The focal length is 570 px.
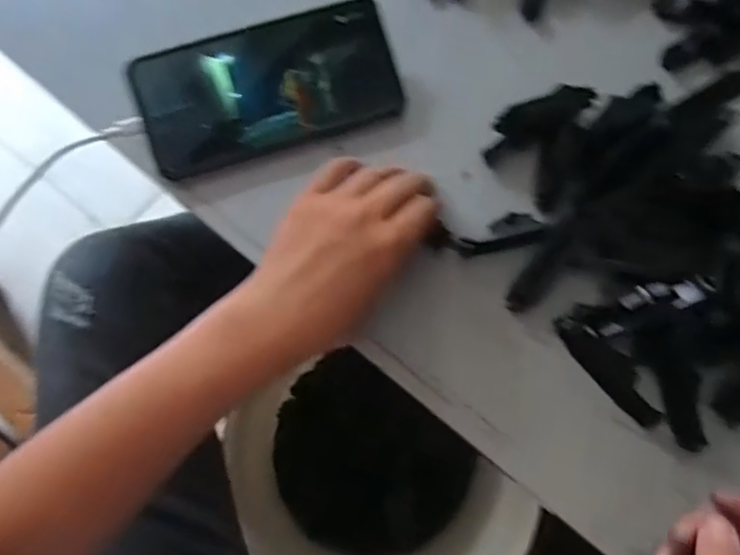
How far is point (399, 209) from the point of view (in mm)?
324

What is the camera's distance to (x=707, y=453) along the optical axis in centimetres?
34.7

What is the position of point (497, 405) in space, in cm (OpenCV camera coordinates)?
(7.9, 7.9, 35.8)

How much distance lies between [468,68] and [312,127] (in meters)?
0.12

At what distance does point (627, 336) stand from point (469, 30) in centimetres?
23.8

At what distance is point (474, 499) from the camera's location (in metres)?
0.79

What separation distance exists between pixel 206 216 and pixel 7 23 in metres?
0.20

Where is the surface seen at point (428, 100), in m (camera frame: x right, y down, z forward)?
(0.041, -0.123, 0.390)

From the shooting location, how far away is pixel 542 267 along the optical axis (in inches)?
14.19

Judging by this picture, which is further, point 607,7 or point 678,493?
point 607,7

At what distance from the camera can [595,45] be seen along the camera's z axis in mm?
412

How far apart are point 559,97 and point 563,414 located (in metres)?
0.20

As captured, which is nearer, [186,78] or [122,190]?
[186,78]

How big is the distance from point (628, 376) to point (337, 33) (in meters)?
0.29

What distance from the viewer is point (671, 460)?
341mm

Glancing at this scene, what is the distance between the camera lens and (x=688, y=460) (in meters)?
0.34

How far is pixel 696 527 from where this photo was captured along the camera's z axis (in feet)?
0.93

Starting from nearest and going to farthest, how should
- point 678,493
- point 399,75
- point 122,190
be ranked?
point 678,493, point 399,75, point 122,190

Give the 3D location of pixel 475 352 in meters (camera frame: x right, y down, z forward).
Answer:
(0.067, 0.047, 0.363)

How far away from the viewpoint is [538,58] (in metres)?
0.41

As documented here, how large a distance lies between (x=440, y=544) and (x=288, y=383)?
292 mm

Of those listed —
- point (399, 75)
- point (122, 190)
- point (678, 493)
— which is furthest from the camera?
point (122, 190)
